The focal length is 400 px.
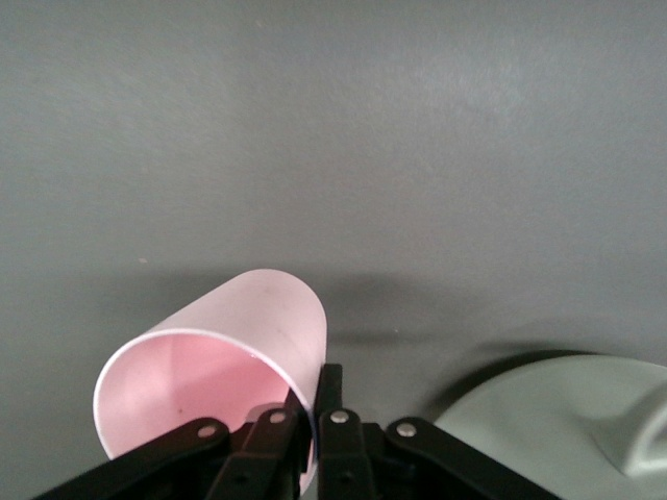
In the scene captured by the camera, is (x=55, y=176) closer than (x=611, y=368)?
No

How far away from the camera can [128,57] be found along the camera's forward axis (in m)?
0.25

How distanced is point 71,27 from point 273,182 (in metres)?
0.16

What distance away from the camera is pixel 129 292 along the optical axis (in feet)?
0.90

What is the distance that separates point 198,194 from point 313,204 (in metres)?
0.07

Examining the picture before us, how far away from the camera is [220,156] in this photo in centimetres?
25.5

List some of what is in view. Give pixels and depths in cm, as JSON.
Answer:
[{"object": "pink cup", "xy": [245, 339], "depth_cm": 12.9}, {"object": "pot", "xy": [563, 417], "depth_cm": 19.1}]

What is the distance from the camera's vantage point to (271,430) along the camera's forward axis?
0.11 m

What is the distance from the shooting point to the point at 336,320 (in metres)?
0.27

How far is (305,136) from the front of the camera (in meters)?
0.25

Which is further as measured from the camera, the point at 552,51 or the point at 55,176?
the point at 55,176

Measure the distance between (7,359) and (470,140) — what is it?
0.35 meters

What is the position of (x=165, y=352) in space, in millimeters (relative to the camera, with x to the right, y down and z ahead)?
(-75, 45, 177)

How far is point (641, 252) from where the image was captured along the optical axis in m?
0.25

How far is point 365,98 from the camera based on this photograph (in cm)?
24.5

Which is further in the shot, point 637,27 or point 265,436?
point 637,27

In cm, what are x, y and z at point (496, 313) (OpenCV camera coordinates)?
(10.4, 4.0, 26.2)

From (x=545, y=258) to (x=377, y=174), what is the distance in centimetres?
11.9
